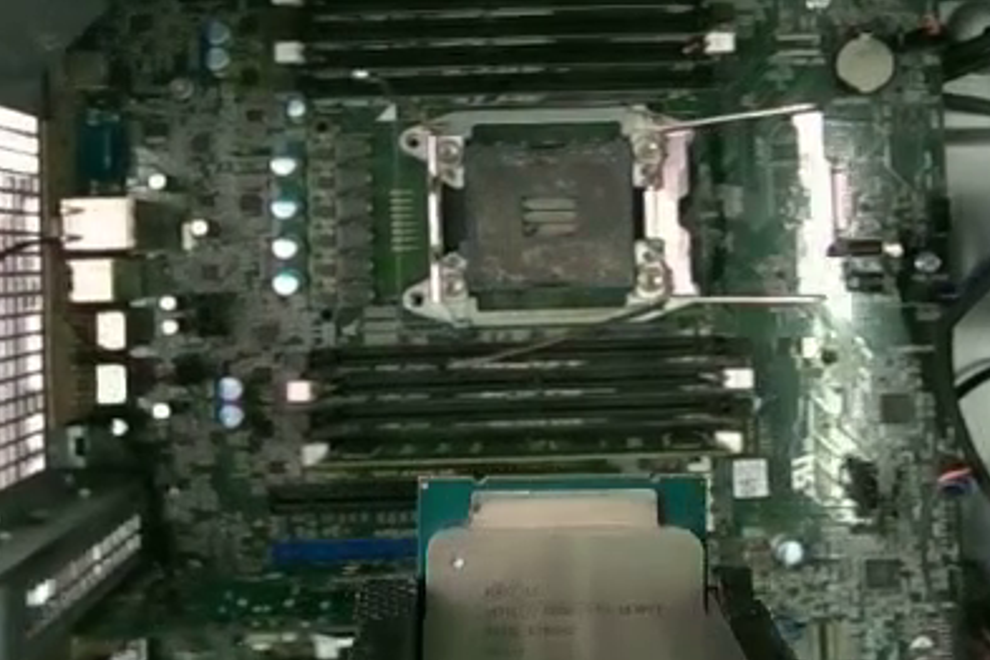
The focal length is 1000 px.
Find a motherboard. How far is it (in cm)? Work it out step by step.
Position in the image: (540, 217)
Edge pixels: (78, 347), (916, 341)
Size in pixels = sqrt((916 - 78)^2 + (347 - 341)^2) = 838 px
Physical size: about 29.2 cm
Distance = focal length * physical size / size in pixels = 1000 * 29.2 / 838 = 34.8 cm
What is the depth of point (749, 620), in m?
0.138
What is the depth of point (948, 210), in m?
0.355
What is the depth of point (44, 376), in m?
0.315
